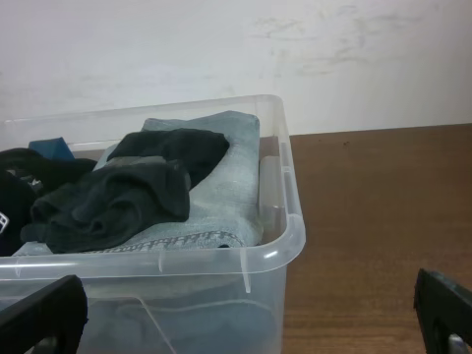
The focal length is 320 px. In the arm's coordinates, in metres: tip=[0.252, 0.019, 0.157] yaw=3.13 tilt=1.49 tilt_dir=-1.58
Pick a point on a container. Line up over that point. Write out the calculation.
Container: at (182, 301)
Spot straight below the gripper: below the image
Offset right in the image: about -0.044 m
Offset up in the image: about 0.068 m
Image right, in the arm's axes = (cos(yaw), sin(yaw)) = (cos(3.13), sin(3.13)) = (-1.000, 0.012)
Image up, in the arm's axes = (-sin(yaw), cos(yaw)) = (-0.012, -1.000)
Move = offset right * image right + offset up * image up = -0.044 * (-1.000, 0.012) + 0.068 * (-0.012, -1.000) = (0.043, -0.069) m
New position = tip + move = (0.252, 0.019) + (0.043, -0.069) = (0.295, -0.050) m
Length of the move = sqrt(0.043^2 + (-0.069)^2) = 0.081 m
Lined up to begin with (within 0.02 m)? 0.081 >= 0.02, so no
